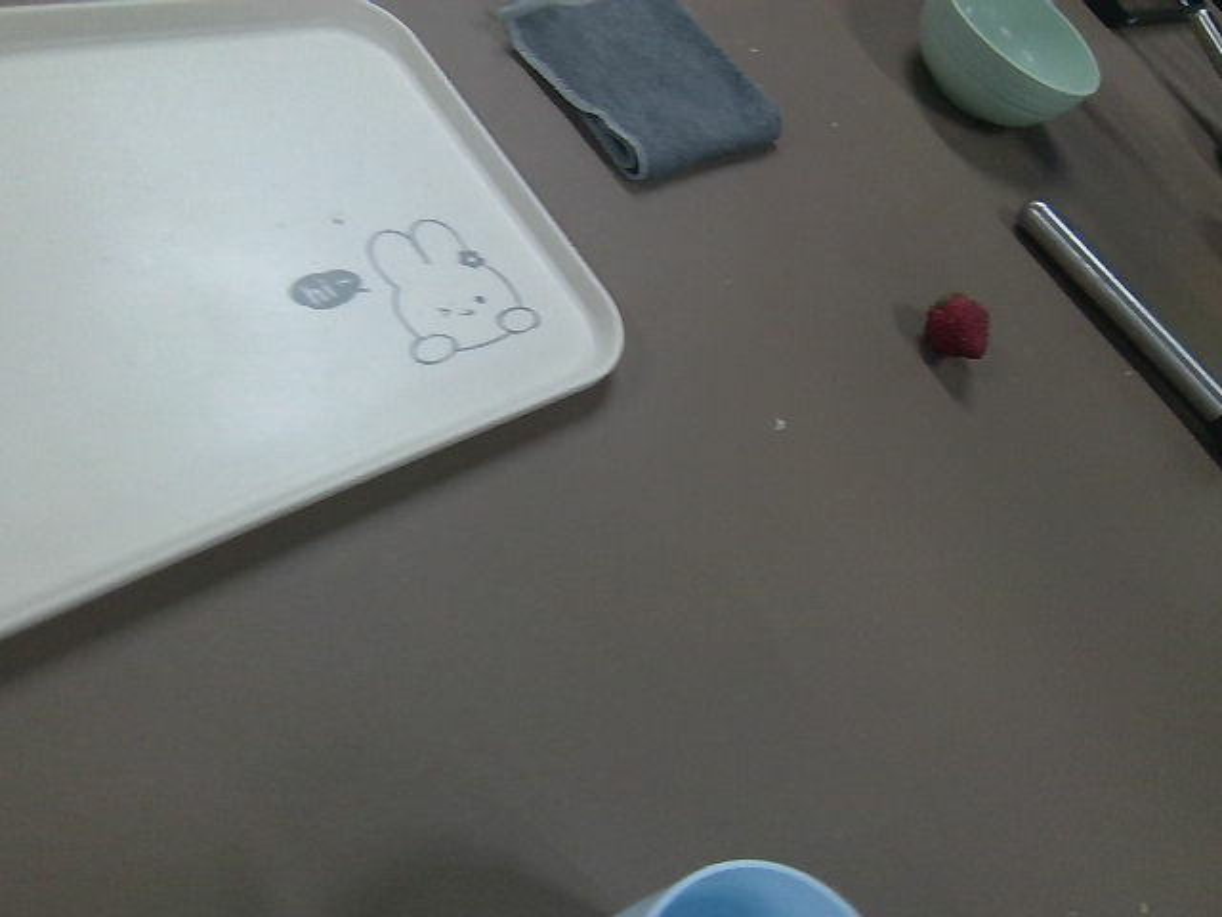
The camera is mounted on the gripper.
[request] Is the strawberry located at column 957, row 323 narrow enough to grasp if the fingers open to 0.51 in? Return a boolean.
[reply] false
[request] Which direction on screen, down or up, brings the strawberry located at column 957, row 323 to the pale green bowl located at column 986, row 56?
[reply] up
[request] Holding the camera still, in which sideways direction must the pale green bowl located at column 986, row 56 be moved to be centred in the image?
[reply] left
